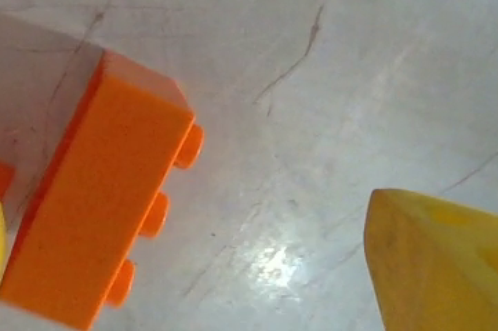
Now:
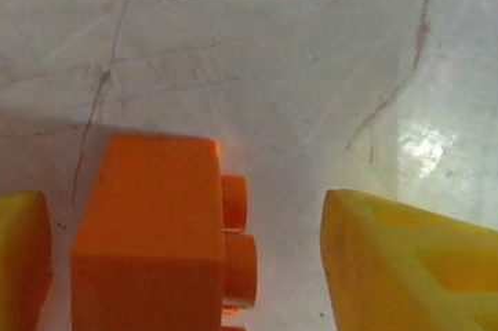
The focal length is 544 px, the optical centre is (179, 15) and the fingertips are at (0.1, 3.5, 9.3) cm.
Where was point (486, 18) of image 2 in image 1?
[354, 29]
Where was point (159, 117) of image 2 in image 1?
[130, 54]
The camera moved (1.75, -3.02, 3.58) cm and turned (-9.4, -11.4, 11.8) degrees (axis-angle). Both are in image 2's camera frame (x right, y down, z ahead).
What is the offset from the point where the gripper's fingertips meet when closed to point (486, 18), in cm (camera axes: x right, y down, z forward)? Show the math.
In image 1: (354, 29)
Lens distortion: small
Corrected for the turn = (354, 29) rotated by (9.4, 11.4, -11.8) degrees = (476, -115)
Disparity in y = -115 − 18 = -133 px
Pixels from centre = -115 − 15 = -130 px
Depth = (focal length × move down − pixels from centre × move ahead) ÷ disparity = (544 × (-3.02) − (-130) × 3.58) ÷ (-133) = (-1642.88 − (-465.4)) ÷ (-133) = -1177.48 ÷ (-133) = 8.9 cm
Right of the camera = (x − centre x) × depth ÷ focal length = (486 − 179) × 8.9 ÷ 544 = 5.0 cm
Down from the camera = (y − centre y) × depth ÷ focal length = (18 − 15) × 8.9 ÷ 544 = 0.0 cm
Offset = (right, down, depth) − fingertips = (5.0, 0.0, 8.9) − (0.1, 3.5, 9.3) = (4.9, -3.5, -0.4) cm
Would closing now pinch that exact spot? no
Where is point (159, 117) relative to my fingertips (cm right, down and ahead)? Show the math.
In image 1: (130, 54)
Lens distortion: small
Corrected for the turn = (130, 54) rotated by (9.4, 11.4, -11.8) degrees = (238, -37)
Disparity in y = -37 − 117 = -154 px
Pixels from centre = -37 − 15 = -52 px
Depth = (focal length × move down − pixels from centre × move ahead) ÷ disparity = (544 × (-3.02) − (-52) × 3.58) ÷ (-154) = (-1642.88 − (-186.16)) ÷ (-154) = -1456.72 ÷ (-154) = 9.5 cm
Right of the camera = (x − centre x) × depth ÷ focal length = (159 − 179) × 9.5 ÷ 544 = -0.3 cm
Down from the camera = (y − centre y) × depth ÷ focal length = (117 − 15) × 9.5 ÷ 544 = 1.8 cm
Offset = (right, down, depth) − fingertips = (-0.3, 1.8, 9.5) − (0.1, 3.5, 9.3) = (-0.4, -1.7, 0.2) cm
Would closing now pinch that exact spot? maybe
